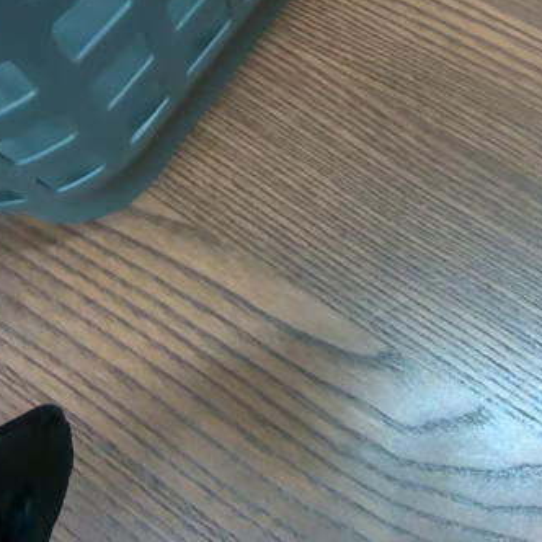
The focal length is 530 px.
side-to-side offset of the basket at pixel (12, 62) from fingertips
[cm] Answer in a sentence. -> The sideways correction needed to align the end effector with the basket at pixel (12, 62) is 7.4 centimetres left.
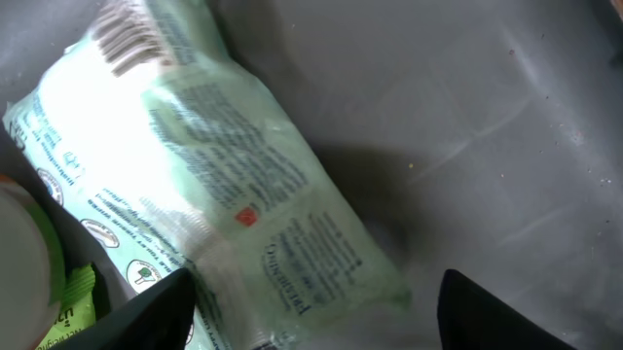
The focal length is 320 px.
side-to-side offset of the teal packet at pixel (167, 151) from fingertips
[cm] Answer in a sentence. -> The sideways correction needed to align the end effector with the teal packet at pixel (167, 151) is 3.8 centimetres left.
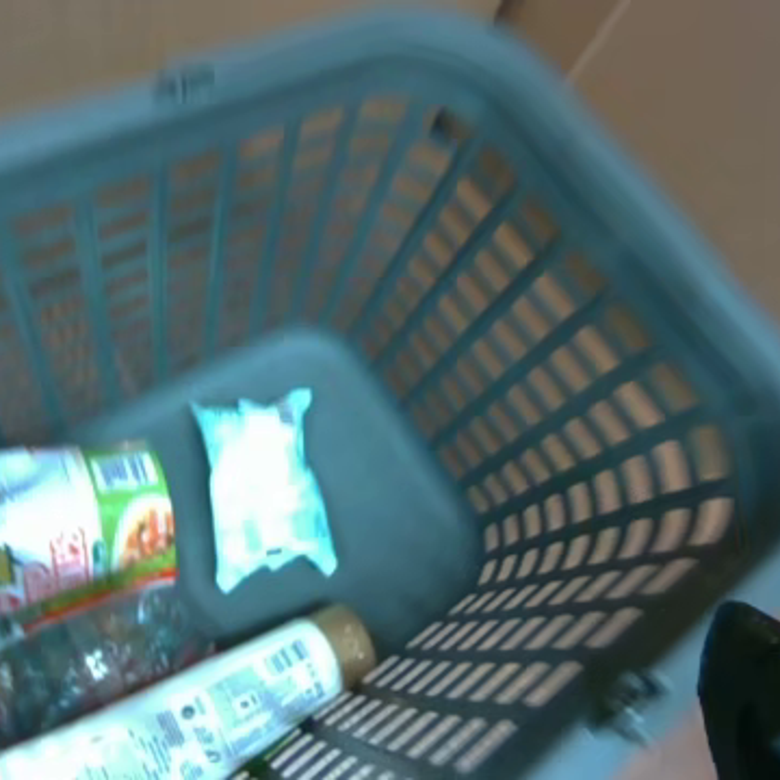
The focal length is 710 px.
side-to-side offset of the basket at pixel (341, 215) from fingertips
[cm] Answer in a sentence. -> The sideways correction needed to align the end effector with the basket at pixel (341, 215) is 1.1 centimetres right.
